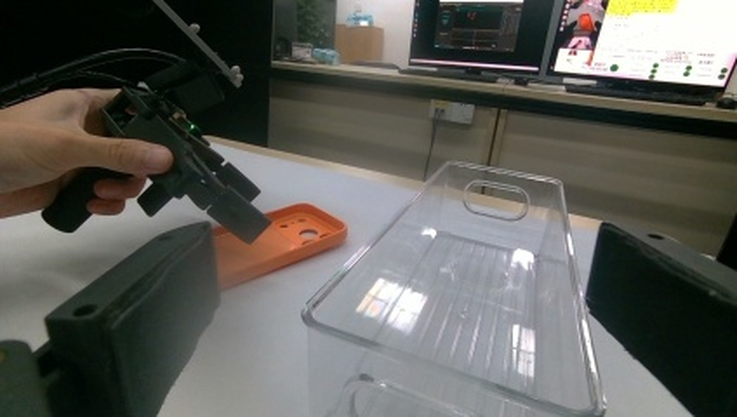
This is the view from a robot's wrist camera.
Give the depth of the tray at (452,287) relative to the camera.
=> The depth of the tray at (452,287) is 28.5cm.
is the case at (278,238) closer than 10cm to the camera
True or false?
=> false
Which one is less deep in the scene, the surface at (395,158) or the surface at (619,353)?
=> In this photo, of the surface at (395,158) and the surface at (619,353), the one closer to the camera is the surface at (619,353).
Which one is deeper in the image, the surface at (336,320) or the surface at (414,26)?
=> Comparing how far the surface at (414,26) and the surface at (336,320) are from the camera, the farther is the surface at (414,26).
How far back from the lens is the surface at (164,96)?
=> Looking through the camera, the surface at (164,96) is about 26.2cm away.
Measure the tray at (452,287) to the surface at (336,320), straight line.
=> Straight-line distance, the tray at (452,287) to the surface at (336,320): 14.6cm.
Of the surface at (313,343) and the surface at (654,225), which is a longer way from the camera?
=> Of the surface at (313,343) and the surface at (654,225), the more remote from the camera is the surface at (654,225).
